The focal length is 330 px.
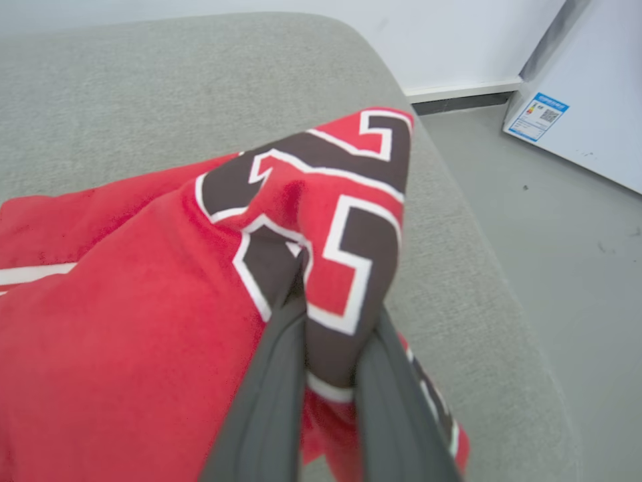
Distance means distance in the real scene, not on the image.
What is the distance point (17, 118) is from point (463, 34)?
2.457ft

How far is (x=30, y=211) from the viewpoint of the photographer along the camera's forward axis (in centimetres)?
16.9

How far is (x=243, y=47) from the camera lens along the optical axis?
29.6cm

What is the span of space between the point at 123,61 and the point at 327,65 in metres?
0.175

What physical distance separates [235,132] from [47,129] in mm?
125

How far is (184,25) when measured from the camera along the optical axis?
0.305 meters

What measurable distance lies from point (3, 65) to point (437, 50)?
70.3 cm

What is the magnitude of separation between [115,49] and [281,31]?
0.154 m

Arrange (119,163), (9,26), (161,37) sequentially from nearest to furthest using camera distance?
(119,163)
(161,37)
(9,26)

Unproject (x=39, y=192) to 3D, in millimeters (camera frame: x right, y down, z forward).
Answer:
(-169, -29, 191)

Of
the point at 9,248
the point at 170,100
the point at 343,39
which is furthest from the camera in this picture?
the point at 343,39

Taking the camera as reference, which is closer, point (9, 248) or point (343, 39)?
point (9, 248)

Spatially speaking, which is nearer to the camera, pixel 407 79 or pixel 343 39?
pixel 343 39

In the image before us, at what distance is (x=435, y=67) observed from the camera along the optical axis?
0.705 meters

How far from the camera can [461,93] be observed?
78.9 centimetres

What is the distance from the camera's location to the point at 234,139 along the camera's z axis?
233 mm

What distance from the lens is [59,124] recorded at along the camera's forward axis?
0.718 ft

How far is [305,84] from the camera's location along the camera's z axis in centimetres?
28.1

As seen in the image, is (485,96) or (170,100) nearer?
(170,100)

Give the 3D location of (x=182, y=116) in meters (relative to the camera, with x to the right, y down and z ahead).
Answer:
(-0.101, -0.091, 0.237)

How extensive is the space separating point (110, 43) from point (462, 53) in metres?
0.691

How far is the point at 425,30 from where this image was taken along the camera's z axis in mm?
619

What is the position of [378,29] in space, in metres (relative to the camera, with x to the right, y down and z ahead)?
(0.107, -0.392, 0.590)
